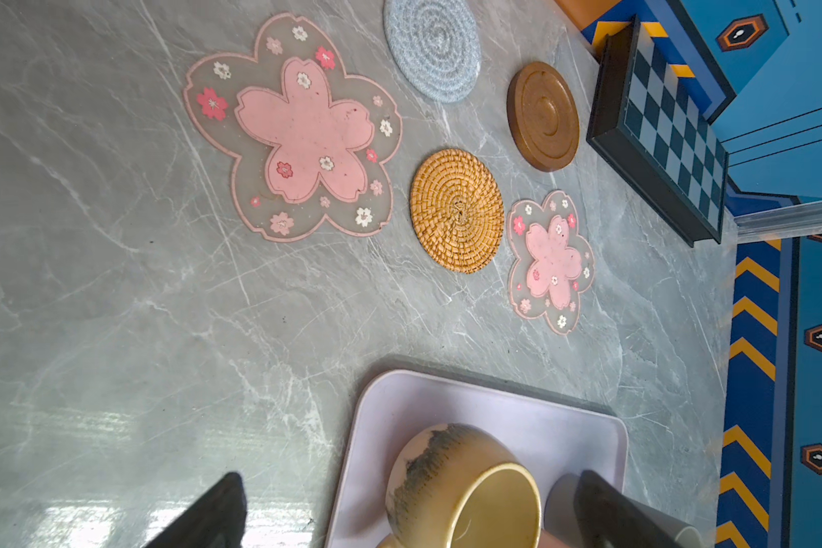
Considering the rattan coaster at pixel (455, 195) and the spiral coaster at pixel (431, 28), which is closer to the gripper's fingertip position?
the rattan coaster
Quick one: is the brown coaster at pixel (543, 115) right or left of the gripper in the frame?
right
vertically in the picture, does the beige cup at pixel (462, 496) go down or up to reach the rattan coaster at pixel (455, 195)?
up
